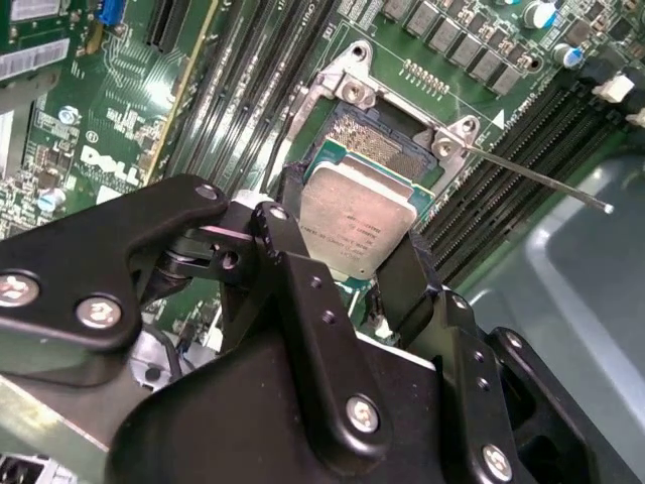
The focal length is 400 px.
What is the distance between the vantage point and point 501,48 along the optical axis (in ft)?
0.499

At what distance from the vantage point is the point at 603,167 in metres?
0.179

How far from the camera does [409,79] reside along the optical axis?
0.159m

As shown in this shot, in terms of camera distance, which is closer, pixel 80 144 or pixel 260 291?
pixel 260 291

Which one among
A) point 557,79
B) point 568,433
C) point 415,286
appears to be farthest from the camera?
point 557,79

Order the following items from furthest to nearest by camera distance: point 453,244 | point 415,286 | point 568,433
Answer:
point 453,244 > point 415,286 > point 568,433

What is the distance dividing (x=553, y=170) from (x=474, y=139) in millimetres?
41

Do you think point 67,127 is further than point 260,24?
Yes

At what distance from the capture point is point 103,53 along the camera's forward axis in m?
0.155

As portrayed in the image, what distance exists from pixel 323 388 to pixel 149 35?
0.459ft

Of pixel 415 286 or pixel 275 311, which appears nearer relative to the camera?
pixel 275 311

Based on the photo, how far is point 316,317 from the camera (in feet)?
0.256

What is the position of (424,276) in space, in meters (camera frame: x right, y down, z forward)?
(0.034, 0.013, 0.132)

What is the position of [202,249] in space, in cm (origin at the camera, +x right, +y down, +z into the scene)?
(-3.1, 0.3, 10.4)

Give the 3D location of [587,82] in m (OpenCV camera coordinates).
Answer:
(0.098, -0.058, 0.146)

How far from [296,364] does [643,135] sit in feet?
0.603

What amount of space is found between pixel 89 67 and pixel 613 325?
226mm

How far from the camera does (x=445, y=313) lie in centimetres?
11.4

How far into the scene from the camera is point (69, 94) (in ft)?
0.537

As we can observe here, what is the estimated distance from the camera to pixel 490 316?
201 mm

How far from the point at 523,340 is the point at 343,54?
11.9 centimetres

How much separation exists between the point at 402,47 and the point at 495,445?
137 mm

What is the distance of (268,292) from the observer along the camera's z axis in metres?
0.092
